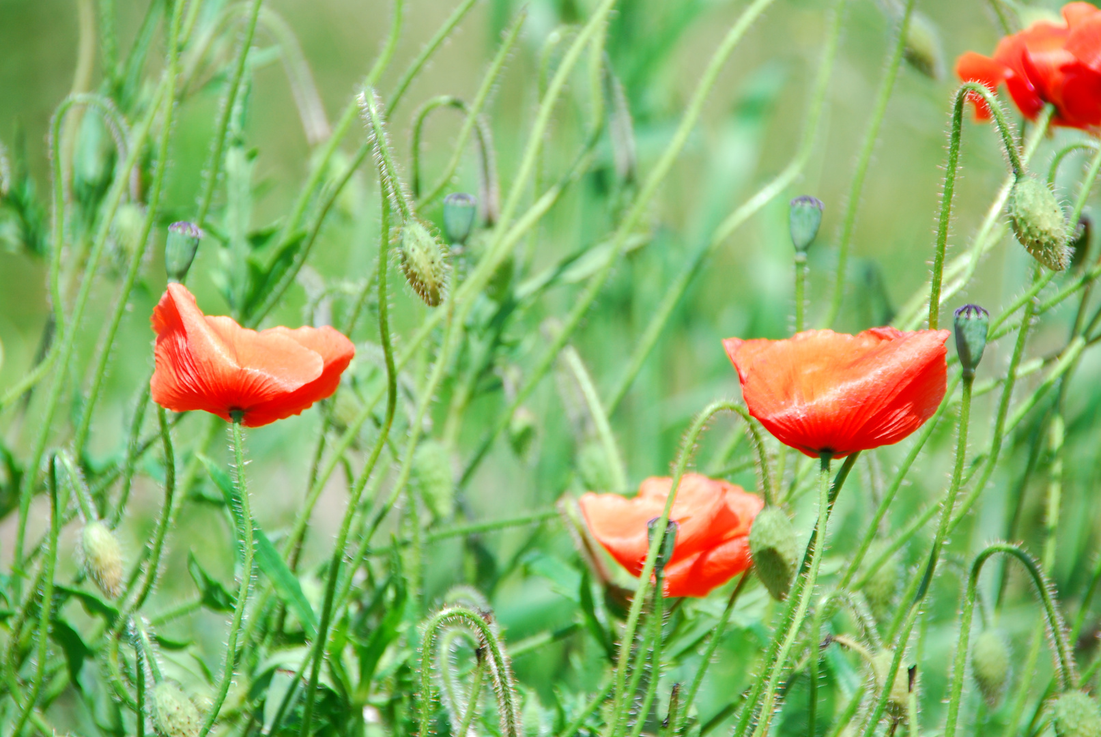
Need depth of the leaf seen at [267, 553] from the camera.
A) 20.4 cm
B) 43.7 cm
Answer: B
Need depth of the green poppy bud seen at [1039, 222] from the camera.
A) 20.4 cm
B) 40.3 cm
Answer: B
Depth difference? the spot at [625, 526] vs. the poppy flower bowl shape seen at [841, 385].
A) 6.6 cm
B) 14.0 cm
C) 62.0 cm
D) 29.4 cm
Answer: A
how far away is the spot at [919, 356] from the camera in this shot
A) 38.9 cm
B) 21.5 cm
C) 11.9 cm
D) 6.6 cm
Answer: A
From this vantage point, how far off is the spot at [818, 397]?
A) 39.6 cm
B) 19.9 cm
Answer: A
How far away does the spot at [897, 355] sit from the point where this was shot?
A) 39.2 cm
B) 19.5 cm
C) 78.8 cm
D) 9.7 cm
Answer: A
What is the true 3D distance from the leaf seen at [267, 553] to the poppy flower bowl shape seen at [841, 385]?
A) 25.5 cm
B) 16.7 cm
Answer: B
